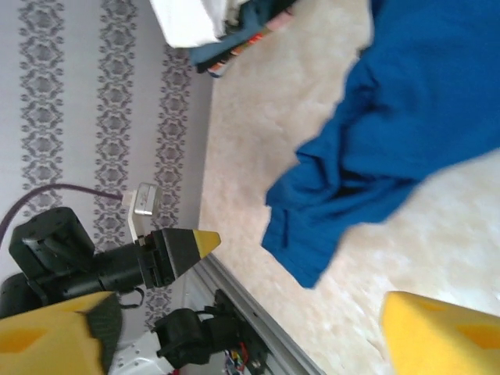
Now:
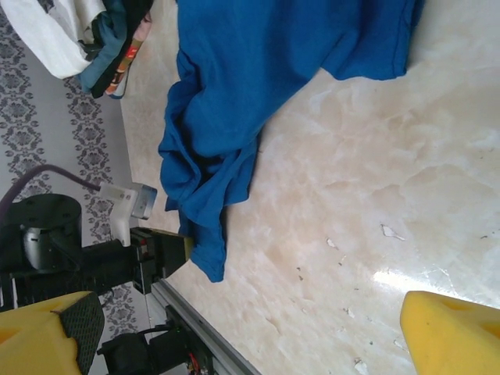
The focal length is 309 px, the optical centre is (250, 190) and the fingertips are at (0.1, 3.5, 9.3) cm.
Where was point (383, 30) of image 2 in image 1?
out of view
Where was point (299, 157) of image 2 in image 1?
[481, 203]
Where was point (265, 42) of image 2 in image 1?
out of view
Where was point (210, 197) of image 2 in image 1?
[348, 213]
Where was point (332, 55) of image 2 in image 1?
out of view
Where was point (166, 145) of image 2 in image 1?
[311, 150]
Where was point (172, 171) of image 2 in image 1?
[308, 176]
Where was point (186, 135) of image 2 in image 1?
[342, 147]
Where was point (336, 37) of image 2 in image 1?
out of view
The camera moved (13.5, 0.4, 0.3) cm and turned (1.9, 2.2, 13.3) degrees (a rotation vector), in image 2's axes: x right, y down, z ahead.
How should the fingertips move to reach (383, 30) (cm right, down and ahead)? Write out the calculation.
In image 1: out of view, so can't triangulate
Estimated depth: about 16.4 cm
Right of the camera: about 7.2 cm
Down from the camera: about -8.7 cm
From the fingertips = (right, down, depth) - fingertips = (7.2, -8.7, 16.4) - (0.1, 3.5, 9.3) = (7.1, -12.2, 7.1) cm
Between the fingers? no
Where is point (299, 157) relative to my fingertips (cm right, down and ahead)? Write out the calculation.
In image 1: (481, 203)
Lens distortion: small
With the camera's turn undone = (481, 203) rotated by (-1.9, -2.2, -13.3) degrees = (461, 162)
Disparity in x = 461 - 299 = 162 px
Pixels from centre = 461 - 250 = 211 px
Depth = (focal length * move right - pixels from centre * move ahead) / disparity = (309 * 13.5 - 211 * 0.3) / 162 = (4171.5 - 63.3) / 162 = 4108.2 / 162 = 25.4 cm
Right of the camera = (x - centre x) * depth / focal length = (299 - 250) * 25.4 / 309 = 4.0 cm
Down from the camera = (y - centre y) * depth / focal length = (157 - 190) * 25.4 / 309 = -2.7 cm
From the fingertips = (right, down, depth) - fingertips = (4.0, -2.7, 25.4) - (0.1, 3.5, 9.3) = (3.9, -6.2, 16.1) cm
Between the fingers? no
